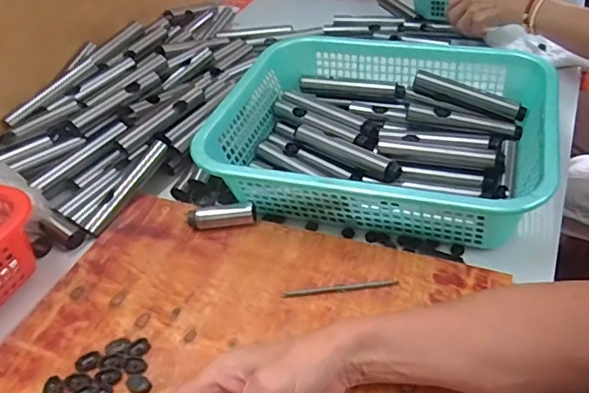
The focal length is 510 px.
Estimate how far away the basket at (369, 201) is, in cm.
62.9
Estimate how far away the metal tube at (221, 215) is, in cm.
58.9
